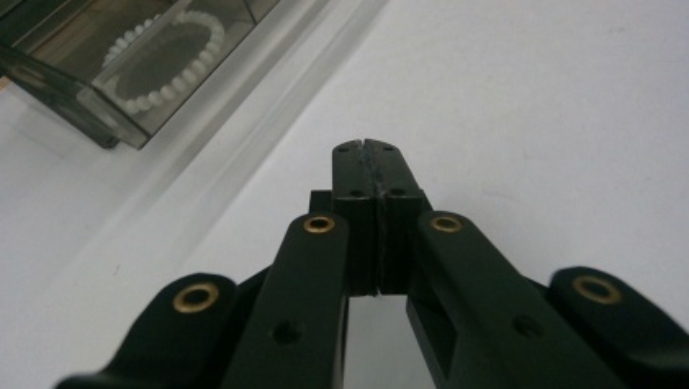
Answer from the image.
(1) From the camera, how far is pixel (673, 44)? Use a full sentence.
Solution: Pixel (673, 44) lies at roughly 13.2 cm from the camera.
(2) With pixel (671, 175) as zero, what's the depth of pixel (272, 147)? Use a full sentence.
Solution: The front-to-back separation from pixel (671, 175) back to pixel (272, 147) is 5.7 cm.
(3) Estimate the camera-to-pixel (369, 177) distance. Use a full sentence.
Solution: The depth of pixel (369, 177) is 9.6 cm.
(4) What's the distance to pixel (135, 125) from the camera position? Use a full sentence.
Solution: The depth of pixel (135, 125) is 13.7 cm.
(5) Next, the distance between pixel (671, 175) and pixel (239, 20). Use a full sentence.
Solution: The 3D distance between pixel (671, 175) and pixel (239, 20) comes to 17.2 cm.
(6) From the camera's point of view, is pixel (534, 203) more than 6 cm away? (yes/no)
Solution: Yes
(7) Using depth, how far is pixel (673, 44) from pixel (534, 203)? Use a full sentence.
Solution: The vector from pixel (673, 44) to pixel (534, 203) has a length of 8.4 cm.
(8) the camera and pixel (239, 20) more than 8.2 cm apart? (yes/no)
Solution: Yes
